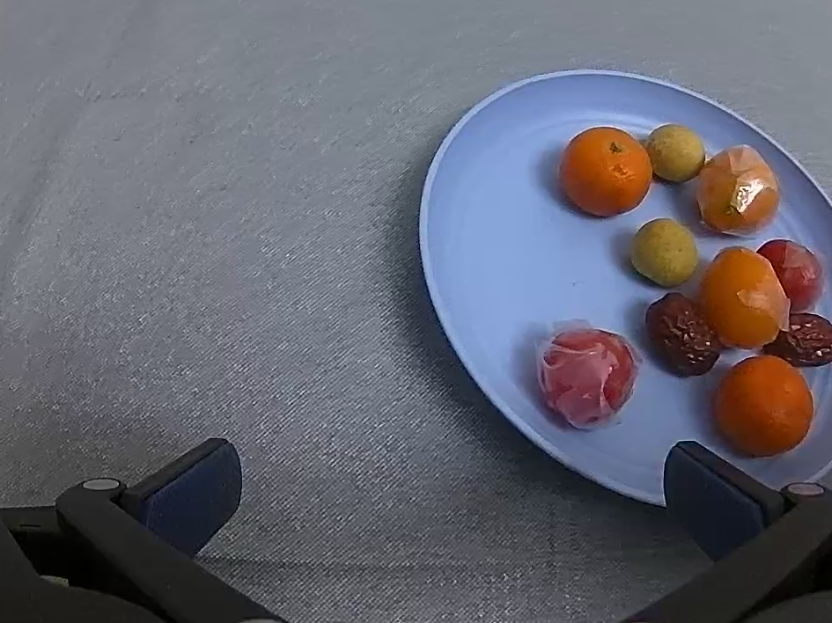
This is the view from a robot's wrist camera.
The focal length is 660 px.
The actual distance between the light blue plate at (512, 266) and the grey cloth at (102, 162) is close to 18 cm.
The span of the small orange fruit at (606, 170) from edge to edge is 4 cm.
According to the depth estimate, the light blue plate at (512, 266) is 25 cm from the camera.
